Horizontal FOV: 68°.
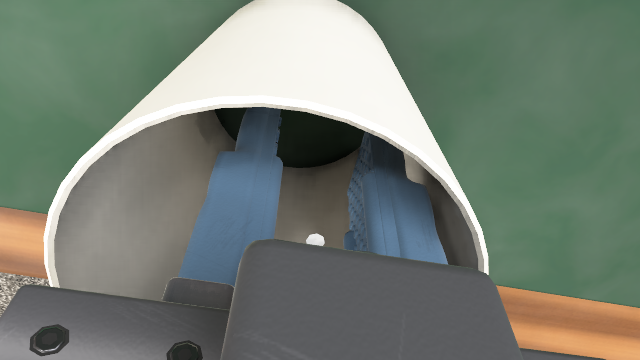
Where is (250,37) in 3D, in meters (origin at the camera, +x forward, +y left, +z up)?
(0.130, 0.019, 0.039)

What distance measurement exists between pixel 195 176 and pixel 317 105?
0.402ft

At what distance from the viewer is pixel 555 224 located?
0.266 metres

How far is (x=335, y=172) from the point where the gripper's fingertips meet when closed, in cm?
8.2

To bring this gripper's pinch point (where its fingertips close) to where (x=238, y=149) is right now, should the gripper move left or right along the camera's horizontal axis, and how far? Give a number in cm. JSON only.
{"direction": "left", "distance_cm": 2.0}

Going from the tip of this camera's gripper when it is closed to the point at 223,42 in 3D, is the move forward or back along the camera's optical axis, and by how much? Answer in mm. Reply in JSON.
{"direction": "back", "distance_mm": 25}

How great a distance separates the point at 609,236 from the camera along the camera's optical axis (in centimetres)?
27.0

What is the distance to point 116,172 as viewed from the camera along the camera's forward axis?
0.442 ft

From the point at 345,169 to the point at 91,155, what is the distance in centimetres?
15.4

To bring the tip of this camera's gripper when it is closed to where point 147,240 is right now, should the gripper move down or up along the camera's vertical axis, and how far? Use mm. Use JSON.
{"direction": "down", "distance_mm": 30}

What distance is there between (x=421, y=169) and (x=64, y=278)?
0.366 feet

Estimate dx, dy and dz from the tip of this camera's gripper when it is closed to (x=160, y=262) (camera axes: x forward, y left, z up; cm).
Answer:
(0.2, 5.2, -3.7)

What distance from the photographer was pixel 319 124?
0.236 m

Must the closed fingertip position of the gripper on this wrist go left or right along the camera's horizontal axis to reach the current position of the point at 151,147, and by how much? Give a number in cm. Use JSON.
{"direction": "left", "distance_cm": 5.6}

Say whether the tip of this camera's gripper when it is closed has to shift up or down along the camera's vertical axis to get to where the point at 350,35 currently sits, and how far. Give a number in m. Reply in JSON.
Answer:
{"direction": "up", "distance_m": 0.036}

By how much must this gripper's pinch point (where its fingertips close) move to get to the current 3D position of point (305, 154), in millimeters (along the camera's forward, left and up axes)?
(87, 6, 3)

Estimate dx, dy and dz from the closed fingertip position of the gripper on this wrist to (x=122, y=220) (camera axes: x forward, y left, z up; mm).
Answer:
(-13, 59, -22)

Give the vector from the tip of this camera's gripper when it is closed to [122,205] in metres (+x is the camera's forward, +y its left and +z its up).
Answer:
(-0.014, 0.059, -0.017)

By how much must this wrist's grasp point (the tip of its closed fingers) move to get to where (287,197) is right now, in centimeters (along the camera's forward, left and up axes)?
(7.0, 1.4, -1.8)

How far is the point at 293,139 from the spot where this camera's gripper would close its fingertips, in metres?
0.084
